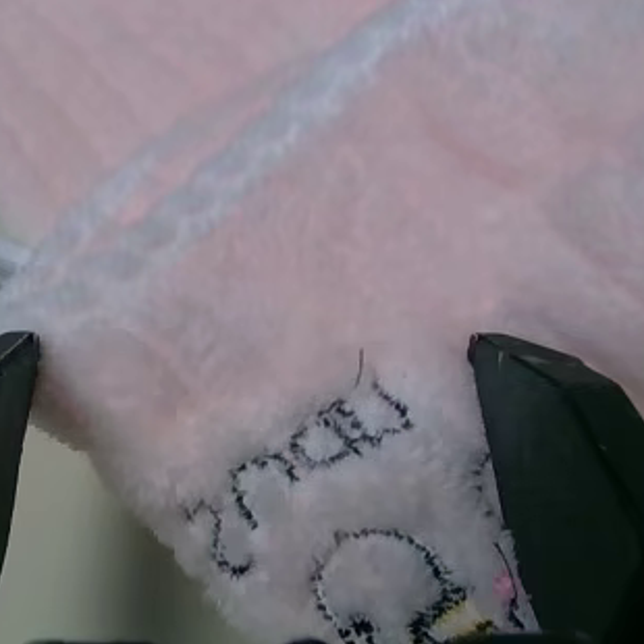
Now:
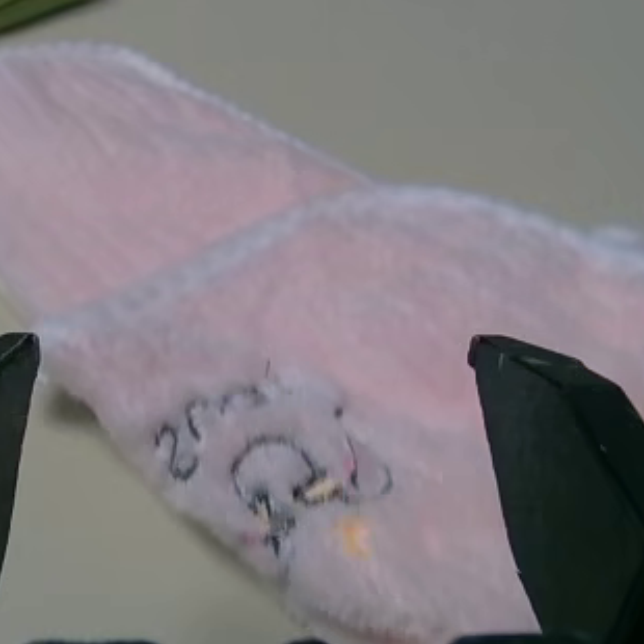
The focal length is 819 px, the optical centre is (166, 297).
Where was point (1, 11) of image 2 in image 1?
out of view
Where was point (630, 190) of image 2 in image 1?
out of view
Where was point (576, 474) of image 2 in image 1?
on the gripper
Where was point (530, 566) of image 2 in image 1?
on the gripper
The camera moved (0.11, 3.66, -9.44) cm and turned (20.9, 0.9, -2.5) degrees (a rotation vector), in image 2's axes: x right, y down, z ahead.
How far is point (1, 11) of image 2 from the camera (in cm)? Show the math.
Match in image 1: out of view, so can't triangulate
Depth ≈ 46.0 cm
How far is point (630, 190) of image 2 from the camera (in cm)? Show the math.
Match in image 1: out of view, so can't triangulate
Depth ≈ 27.2 cm
